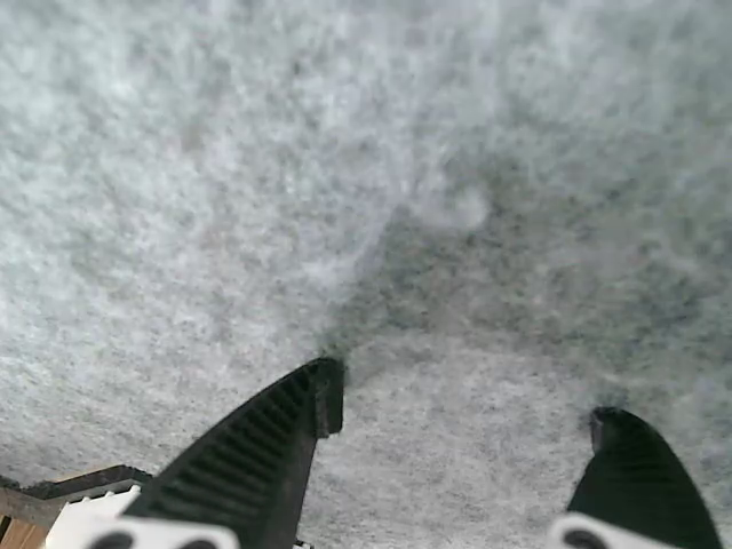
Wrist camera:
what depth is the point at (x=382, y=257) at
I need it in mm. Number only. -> 104
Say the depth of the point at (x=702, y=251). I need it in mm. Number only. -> 92
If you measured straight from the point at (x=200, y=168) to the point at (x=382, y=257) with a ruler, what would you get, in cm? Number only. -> 3.8
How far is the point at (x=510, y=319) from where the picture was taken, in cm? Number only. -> 10.9
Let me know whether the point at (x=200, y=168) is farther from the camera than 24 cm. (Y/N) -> N
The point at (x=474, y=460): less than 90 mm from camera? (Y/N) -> N
